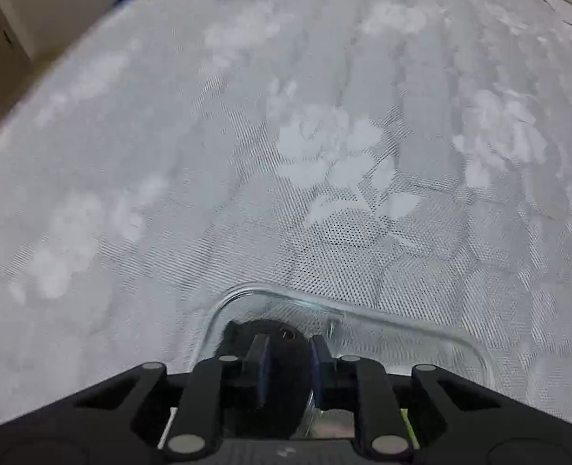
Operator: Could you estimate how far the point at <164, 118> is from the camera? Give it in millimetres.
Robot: 400
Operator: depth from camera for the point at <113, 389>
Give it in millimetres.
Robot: 73
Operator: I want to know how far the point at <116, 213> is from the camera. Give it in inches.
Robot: 13.2
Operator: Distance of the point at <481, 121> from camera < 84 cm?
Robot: Yes.
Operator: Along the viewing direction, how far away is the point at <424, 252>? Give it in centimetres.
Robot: 29.0
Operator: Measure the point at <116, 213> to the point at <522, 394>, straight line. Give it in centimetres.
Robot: 42.8
